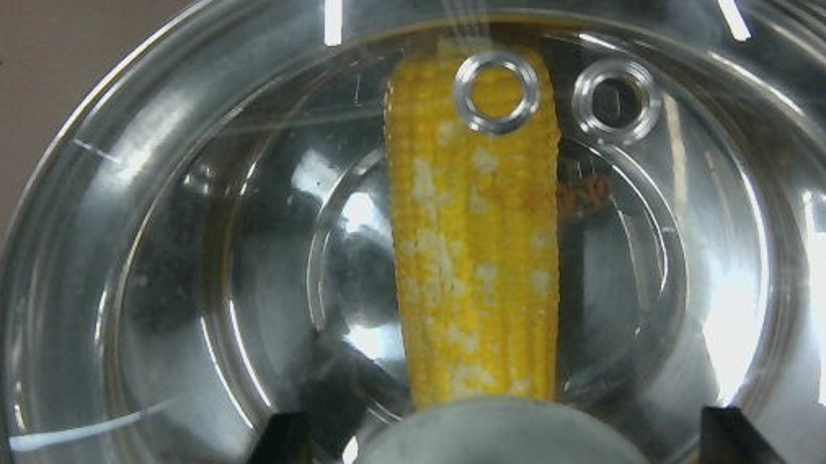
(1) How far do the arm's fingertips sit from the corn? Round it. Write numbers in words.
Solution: Seven centimetres.
